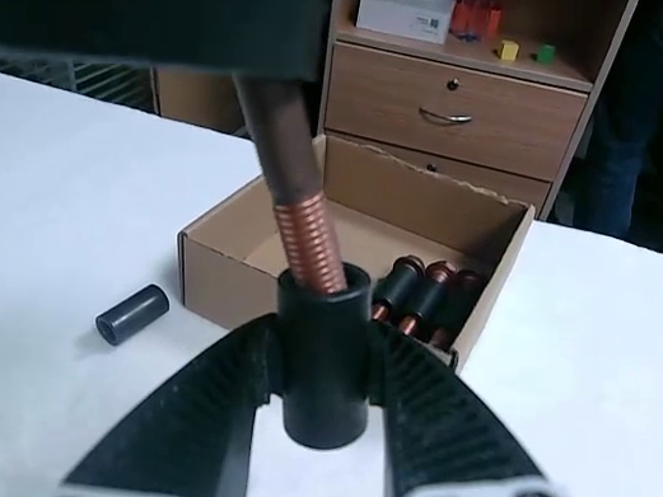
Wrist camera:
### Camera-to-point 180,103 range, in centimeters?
128.6 centimeters.

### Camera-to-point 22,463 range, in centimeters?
23.7 centimeters.

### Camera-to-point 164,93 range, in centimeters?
122.7 centimeters.

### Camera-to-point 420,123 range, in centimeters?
118.2 centimeters.

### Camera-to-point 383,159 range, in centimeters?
39.2 centimeters.

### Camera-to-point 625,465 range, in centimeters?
26.8 centimeters.

